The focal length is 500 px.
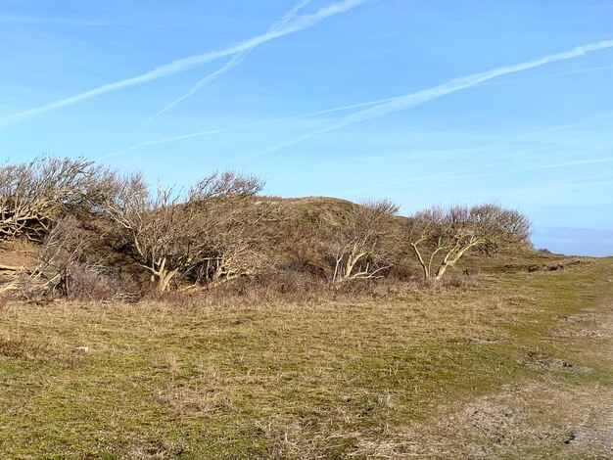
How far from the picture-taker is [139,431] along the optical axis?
19.1ft

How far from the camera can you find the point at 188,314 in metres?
16.8

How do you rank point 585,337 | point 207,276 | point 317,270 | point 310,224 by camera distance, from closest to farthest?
point 585,337
point 207,276
point 317,270
point 310,224

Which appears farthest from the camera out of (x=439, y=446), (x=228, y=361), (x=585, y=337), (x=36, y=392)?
(x=585, y=337)

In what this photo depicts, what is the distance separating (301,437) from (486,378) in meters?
4.55

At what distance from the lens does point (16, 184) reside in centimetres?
2780

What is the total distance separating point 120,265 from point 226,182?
824 centimetres

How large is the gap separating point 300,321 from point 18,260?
752 inches

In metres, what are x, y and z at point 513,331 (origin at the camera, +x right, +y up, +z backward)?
(5.86, -2.87, -14.14)

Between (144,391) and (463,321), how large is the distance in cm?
1106

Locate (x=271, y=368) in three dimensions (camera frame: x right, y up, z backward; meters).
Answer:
(-0.65, -2.60, -9.37)

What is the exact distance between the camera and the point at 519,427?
252 inches

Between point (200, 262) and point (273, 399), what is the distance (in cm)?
2117

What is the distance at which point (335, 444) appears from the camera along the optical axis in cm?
562

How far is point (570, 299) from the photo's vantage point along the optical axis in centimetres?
2178

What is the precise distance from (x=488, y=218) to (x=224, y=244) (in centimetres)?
2004

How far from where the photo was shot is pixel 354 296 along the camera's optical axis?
2370 cm

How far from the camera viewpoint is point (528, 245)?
1903 inches

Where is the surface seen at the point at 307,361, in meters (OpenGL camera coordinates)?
(0.03, -2.62, -9.95)

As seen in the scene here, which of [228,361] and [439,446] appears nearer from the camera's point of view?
[439,446]

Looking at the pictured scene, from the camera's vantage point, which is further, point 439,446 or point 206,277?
point 206,277

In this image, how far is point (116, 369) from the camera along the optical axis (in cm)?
879

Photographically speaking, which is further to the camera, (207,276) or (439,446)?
(207,276)
